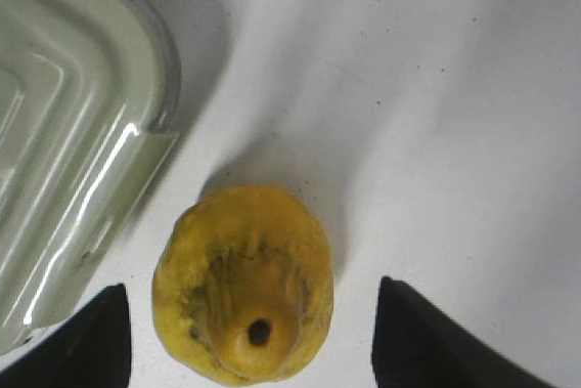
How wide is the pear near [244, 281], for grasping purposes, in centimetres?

6.3 cm

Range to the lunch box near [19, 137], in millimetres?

152 mm

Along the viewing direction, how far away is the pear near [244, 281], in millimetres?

137 mm

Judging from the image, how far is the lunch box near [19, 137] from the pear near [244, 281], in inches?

3.2 in

